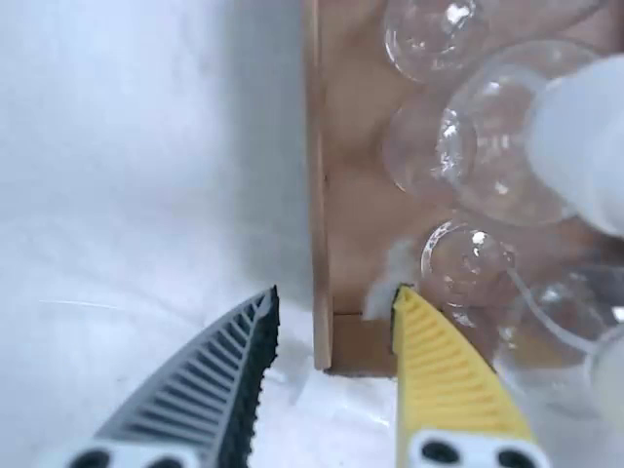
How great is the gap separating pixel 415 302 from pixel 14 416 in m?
0.190

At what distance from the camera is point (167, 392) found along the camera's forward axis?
0.090 m

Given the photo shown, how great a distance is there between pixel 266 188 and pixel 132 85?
6.7 centimetres

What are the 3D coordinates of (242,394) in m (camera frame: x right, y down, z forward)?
(-0.015, 0.034, 0.095)

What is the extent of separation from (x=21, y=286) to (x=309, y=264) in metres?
0.123

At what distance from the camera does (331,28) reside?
0.171 meters

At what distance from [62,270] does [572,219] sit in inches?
8.51

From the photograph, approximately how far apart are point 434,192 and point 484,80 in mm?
47

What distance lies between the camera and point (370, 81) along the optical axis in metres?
0.175

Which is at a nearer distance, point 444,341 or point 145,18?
point 444,341

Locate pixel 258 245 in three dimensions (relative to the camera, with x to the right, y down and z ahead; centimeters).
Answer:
(-2.3, 0.4, 18.6)

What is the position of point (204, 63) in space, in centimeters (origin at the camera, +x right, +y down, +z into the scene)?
(-4.3, -6.8, 17.4)

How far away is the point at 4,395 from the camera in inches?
7.71

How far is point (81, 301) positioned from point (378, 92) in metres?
0.152

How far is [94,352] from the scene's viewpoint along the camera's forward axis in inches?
7.61

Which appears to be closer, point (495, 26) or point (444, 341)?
point (444, 341)

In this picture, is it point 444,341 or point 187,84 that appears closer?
point 444,341

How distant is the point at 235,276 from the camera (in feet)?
0.619

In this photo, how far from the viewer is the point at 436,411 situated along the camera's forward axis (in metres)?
0.085

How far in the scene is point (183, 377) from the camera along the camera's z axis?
0.306 feet

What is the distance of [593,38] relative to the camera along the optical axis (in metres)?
0.173
